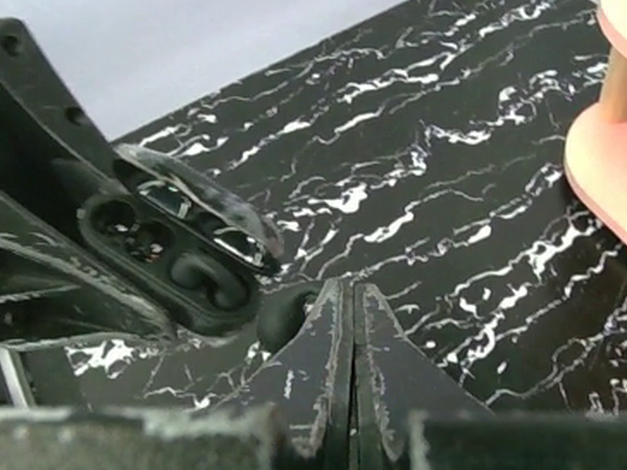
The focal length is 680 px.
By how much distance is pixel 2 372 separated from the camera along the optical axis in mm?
576

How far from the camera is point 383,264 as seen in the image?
60.8 cm

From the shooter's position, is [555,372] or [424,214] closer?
[555,372]

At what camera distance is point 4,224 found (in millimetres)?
224

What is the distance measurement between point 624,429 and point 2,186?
26.0 centimetres

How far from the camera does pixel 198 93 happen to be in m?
0.793

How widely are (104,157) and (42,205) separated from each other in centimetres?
3.6

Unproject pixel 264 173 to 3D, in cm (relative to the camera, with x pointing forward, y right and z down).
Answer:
(69.8, -4.9, -6.4)

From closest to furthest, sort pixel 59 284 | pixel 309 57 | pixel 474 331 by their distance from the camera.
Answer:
pixel 59 284
pixel 474 331
pixel 309 57

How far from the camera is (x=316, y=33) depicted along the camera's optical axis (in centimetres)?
82.8

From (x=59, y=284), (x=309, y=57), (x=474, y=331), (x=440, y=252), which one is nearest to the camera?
(x=59, y=284)

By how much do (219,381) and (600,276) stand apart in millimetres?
333

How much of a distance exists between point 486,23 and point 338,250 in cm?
37.3

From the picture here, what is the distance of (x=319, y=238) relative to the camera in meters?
0.637

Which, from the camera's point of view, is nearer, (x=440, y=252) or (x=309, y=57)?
(x=440, y=252)

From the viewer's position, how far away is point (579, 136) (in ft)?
2.051

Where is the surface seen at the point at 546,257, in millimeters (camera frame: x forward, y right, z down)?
(585, 207, 20)

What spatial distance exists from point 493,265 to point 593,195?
110mm

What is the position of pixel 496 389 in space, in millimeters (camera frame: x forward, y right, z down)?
(520, 143, 120)

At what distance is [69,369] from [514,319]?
378 mm

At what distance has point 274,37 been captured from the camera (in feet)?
2.691

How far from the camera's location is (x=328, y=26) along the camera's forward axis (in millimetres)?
835

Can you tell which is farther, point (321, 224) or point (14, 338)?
point (321, 224)
